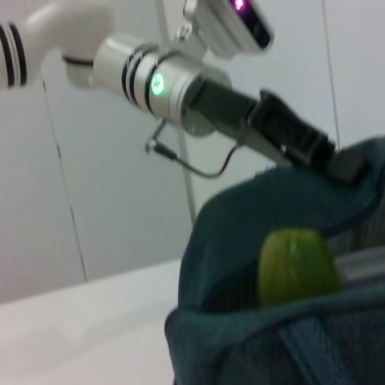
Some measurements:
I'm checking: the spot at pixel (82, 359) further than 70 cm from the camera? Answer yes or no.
No
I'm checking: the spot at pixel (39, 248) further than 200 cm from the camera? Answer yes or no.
No
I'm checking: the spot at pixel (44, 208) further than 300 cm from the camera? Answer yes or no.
No
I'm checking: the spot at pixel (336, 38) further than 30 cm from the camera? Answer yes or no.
Yes
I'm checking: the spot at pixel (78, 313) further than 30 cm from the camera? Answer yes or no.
Yes
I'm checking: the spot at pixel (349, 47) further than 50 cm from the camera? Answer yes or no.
Yes
